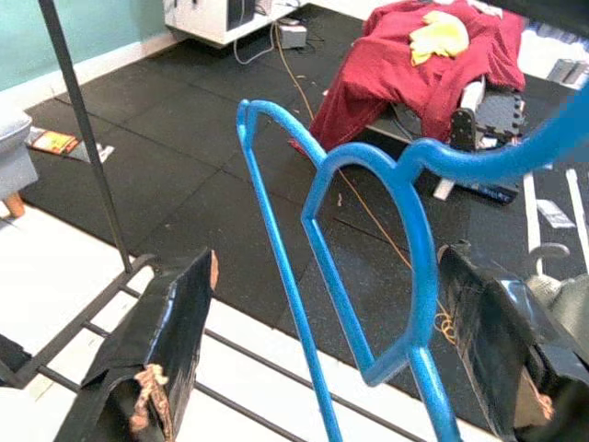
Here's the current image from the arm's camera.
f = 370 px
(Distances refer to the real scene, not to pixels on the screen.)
The spot at (20, 331) is how far from the spot at (457, 174)? Answer in a sentence.
Between the spot at (457, 174) and the spot at (20, 331), the distance is 106.1 cm.
the depth at the spot at (20, 331)? Answer in a sentence.
From where the picture was taken, the spot at (20, 331) is about 85.3 cm away.
Give me the range from the camera to the spot at (403, 89). Answer in a sentence.
Seen from the camera, the spot at (403, 89) lies at a depth of 107.4 cm.
Would you say the spot at (457, 174) is behind the spot at (78, 328), depth-wise, from the camera's view?
No.
Measure the spot at (78, 328) to the spot at (420, 362), straight line. Answer in a sentence.
Going straight from the spot at (78, 328) to the spot at (420, 362) covers 83.8 cm.
the depth at the spot at (362, 79)? Answer in a sentence.
The spot at (362, 79) has a depth from the camera of 110.7 cm.
So how far away from us is the spot at (420, 362) in this picture? Answer in a sentence.
Relative to the camera, the spot at (420, 362) sits at a depth of 9.3 cm.
